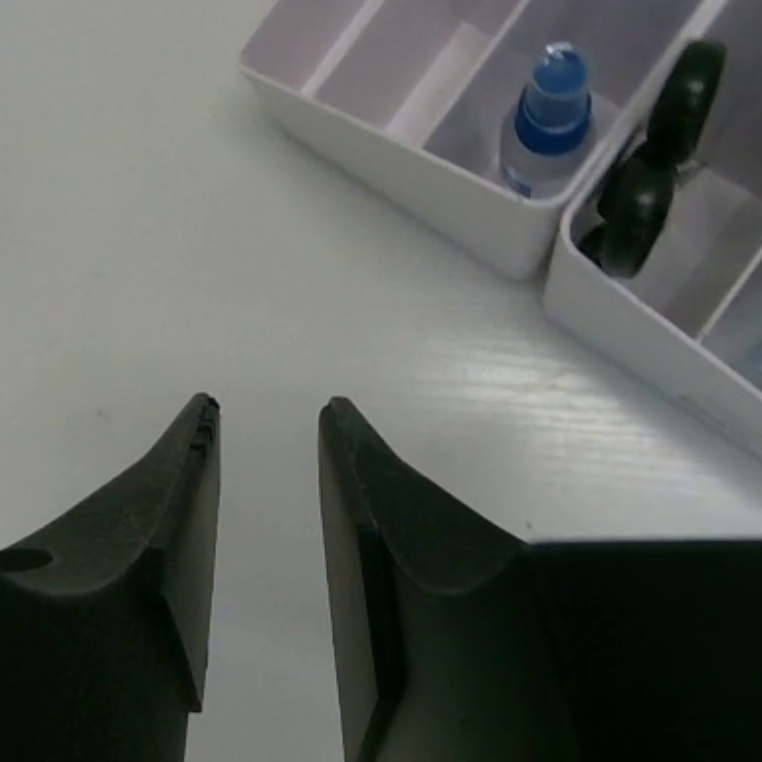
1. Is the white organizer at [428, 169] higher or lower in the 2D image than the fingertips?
Higher.
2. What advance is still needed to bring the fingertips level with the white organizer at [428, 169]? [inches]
4.5 in.
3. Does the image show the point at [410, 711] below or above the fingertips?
Below.
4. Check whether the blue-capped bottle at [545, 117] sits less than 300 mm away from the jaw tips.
Yes.
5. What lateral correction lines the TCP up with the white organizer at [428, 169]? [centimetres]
Right by 5.1 cm.
